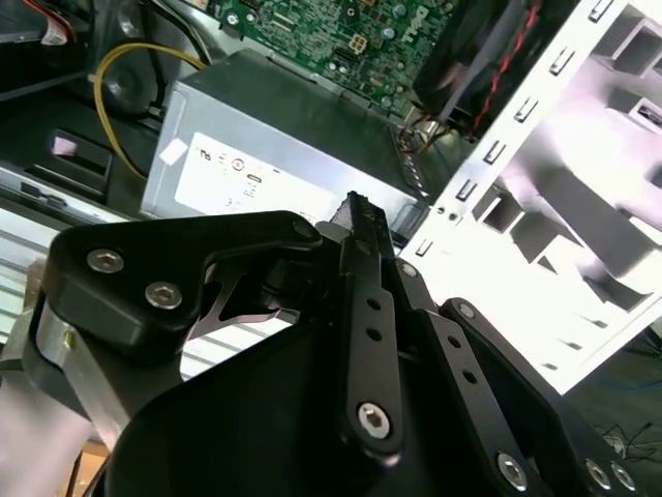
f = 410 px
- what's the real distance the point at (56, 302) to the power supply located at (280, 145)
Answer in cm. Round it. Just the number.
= 15
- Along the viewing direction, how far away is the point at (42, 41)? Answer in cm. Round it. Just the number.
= 26
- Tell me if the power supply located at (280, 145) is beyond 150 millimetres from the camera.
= Yes
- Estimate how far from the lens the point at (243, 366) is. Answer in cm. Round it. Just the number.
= 7
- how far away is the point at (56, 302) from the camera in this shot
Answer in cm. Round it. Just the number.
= 7
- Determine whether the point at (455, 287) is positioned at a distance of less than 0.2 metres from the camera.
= No
